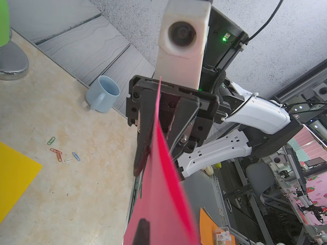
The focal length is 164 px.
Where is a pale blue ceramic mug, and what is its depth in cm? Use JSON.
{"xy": [103, 95], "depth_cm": 54.3}
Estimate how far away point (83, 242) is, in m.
0.345
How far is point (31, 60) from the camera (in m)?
0.507
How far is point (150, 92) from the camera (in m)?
0.156
